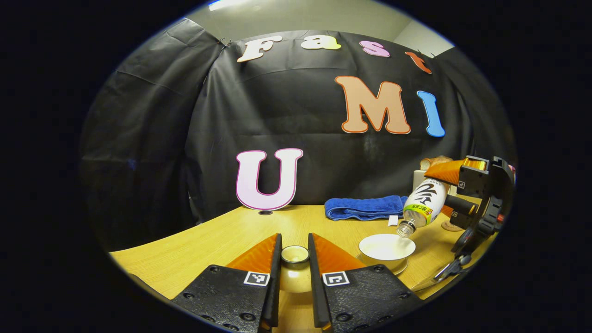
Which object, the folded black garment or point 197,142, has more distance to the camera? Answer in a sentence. I don't see any folded black garment in this image.
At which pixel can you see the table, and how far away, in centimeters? 208,240, 26.7 cm
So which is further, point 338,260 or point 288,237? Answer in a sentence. When point 338,260 and point 288,237 are compared by camera distance, the farther is point 288,237.
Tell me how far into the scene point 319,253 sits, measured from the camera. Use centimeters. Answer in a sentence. The camera sees point 319,253 at a depth of 9.2 cm.
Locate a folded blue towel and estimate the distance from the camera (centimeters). 367,207, 46.9 cm
